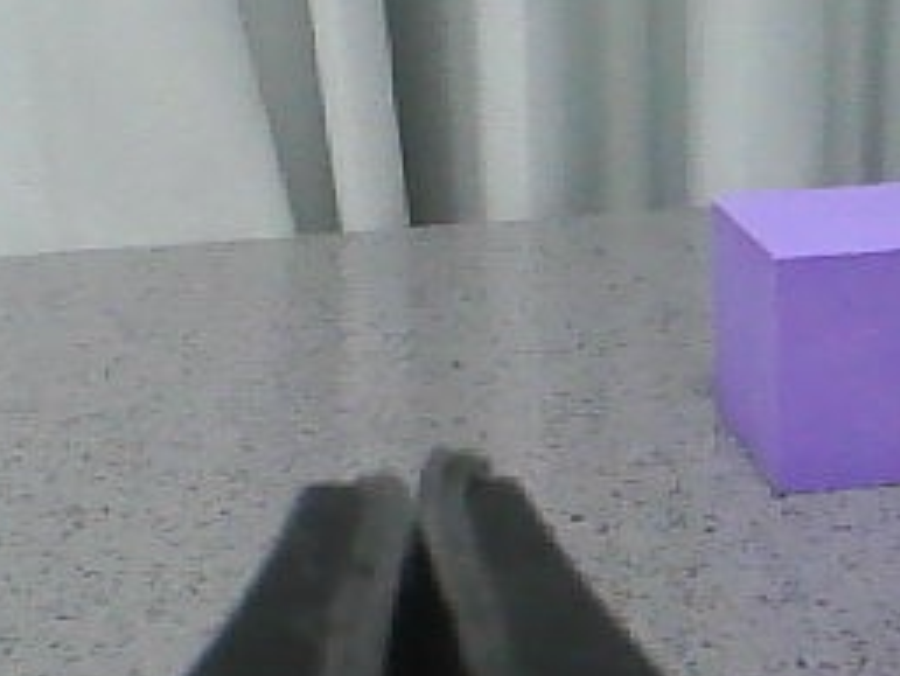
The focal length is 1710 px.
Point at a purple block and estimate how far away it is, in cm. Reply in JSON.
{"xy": [873, 306], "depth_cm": 40.4}
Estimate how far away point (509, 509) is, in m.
0.11
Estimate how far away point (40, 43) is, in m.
0.66
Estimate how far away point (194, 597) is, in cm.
38.1
